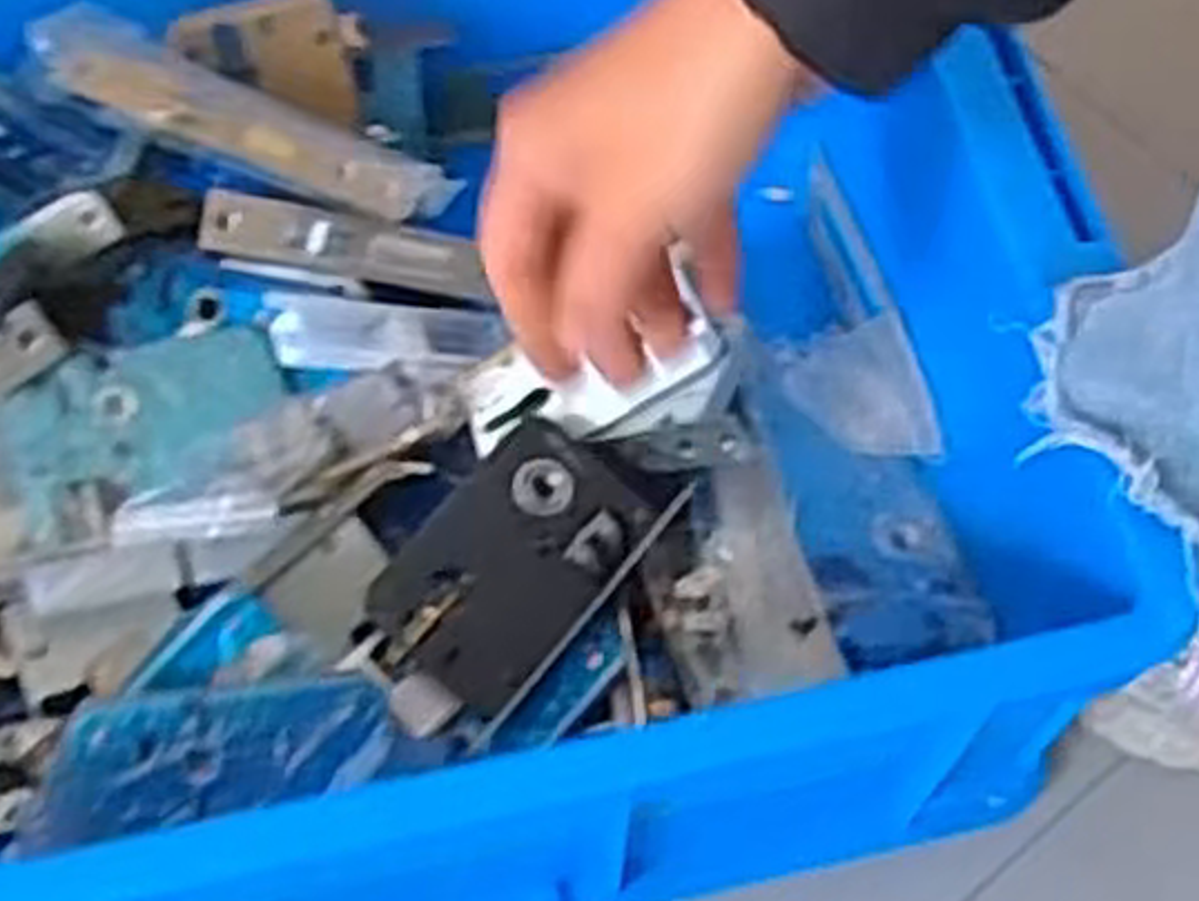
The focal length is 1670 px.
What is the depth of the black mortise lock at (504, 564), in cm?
56.5
